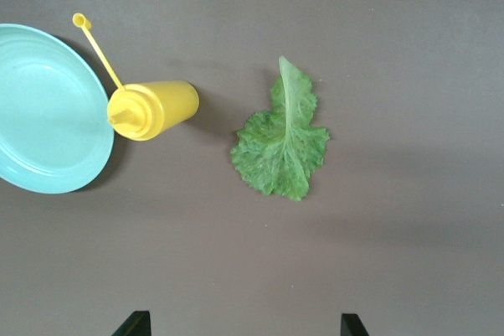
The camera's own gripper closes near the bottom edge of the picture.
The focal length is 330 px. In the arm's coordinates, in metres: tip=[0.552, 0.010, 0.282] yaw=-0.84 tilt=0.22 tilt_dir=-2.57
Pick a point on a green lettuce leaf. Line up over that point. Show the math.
Green lettuce leaf: at (276, 155)
Spot straight below the gripper: (267, 179)
Error right in the image ≈ 0.013 m
Error up in the image ≈ 0.033 m
Image right, in the arm's axes = (cos(yaw), sin(yaw)) = (cos(-0.84), sin(-0.84)) = (0.667, -0.745)
Image up, in the arm's axes = (-sin(yaw), cos(yaw)) = (0.745, 0.667)
Move = error right * image right + error up * image up = 0.013 * (0.667, -0.745) + 0.033 * (0.745, 0.667) = (0.033, 0.012) m
Target = tip + move = (0.552, 0.010) + (0.033, 0.012) = (0.585, 0.022) m
Distance to move = sqrt(0.033^2 + 0.012^2) = 0.035 m
Lined up to begin with (within 0.02 m)? 0.035 >= 0.02, so no
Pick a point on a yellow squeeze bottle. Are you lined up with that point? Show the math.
Yellow squeeze bottle: at (144, 109)
Spot straight below the gripper: (267, 179)
Error right in the image ≈ -0.094 m
Error up in the image ≈ 0.096 m
Image right, in the arm's axes = (cos(yaw), sin(yaw)) = (cos(-0.84), sin(-0.84)) = (0.667, -0.745)
Image up, in the arm's axes = (-sin(yaw), cos(yaw)) = (0.745, 0.667)
Move = error right * image right + error up * image up = -0.094 * (0.667, -0.745) + 0.096 * (0.745, 0.667) = (0.009, 0.134) m
Target = tip + move = (0.552, 0.010) + (0.009, 0.134) = (0.561, 0.144) m
Distance to move = sqrt(0.009^2 + 0.134^2) = 0.134 m
Lined up (within 0.02 m)? 0.134 >= 0.02, so no
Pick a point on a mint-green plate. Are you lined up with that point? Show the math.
Mint-green plate: at (56, 131)
Spot straight below the gripper: (267, 179)
Error right in the image ≈ -0.272 m
Error up in the image ≈ 0.062 m
Image right, in the arm's axes = (cos(yaw), sin(yaw)) = (cos(-0.84), sin(-0.84)) = (0.667, -0.745)
Image up, in the arm's axes = (-sin(yaw), cos(yaw)) = (0.745, 0.667)
Move = error right * image right + error up * image up = -0.272 * (0.667, -0.745) + 0.062 * (0.745, 0.667) = (-0.135, 0.244) m
Target = tip + move = (0.552, 0.010) + (-0.135, 0.244) = (0.417, 0.254) m
Distance to move = sqrt((-0.135)^2 + 0.244^2) = 0.279 m
Lined up (within 0.02 m)? 0.279 >= 0.02, so no
